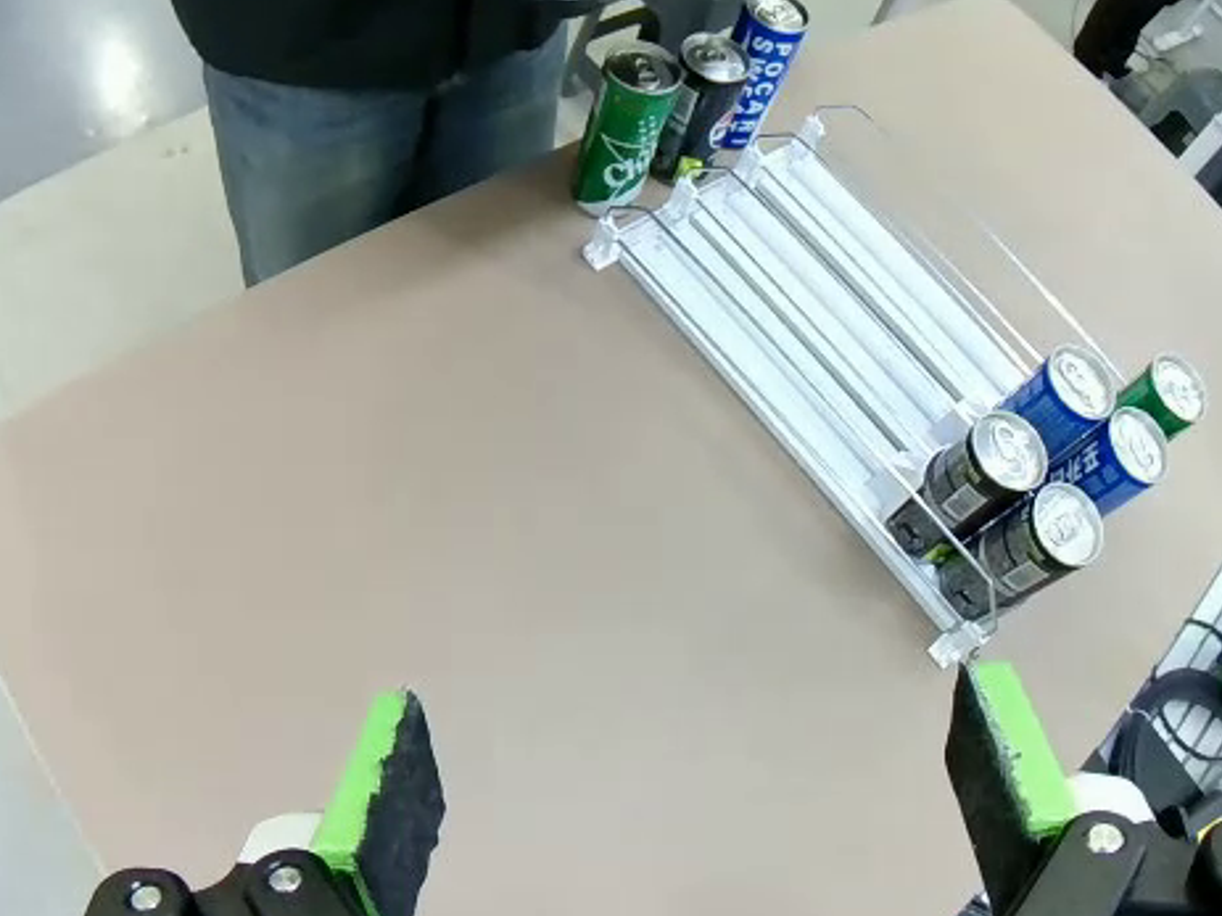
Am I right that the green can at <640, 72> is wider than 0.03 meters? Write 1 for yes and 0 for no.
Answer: 1
